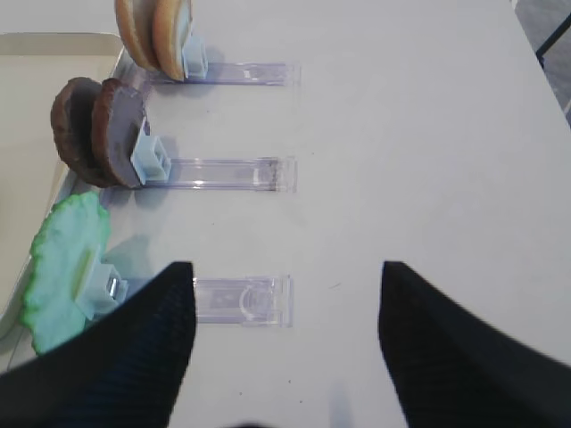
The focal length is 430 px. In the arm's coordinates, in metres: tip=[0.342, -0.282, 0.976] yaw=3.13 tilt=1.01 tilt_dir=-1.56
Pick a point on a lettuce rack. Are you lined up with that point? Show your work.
Lettuce rack: pixel (242, 300)
Where the gripper would land if it went straight down: (296, 423)
Gap right in the image ≈ -0.040 m
Gap up in the image ≈ 0.084 m
Image right, in the arm's axes = (cos(yaw), sin(yaw)) = (cos(3.13), sin(3.13)) = (-1.000, 0.012)
Image up, in the arm's axes = (-sin(yaw), cos(yaw)) = (-0.012, -1.000)
Move = gap right × image right + gap up × image up = -0.040 × (-1.000, 0.012) + 0.084 × (-0.012, -1.000) = (0.039, -0.084) m
Goal = tip + move = (0.342, -0.282) + (0.039, -0.084) = (0.381, -0.366) m
Length of the move = √(0.039² + (-0.084)²) = 0.093 m
Lined up (within 0.02 m)? 0.093 ≥ 0.02, so no
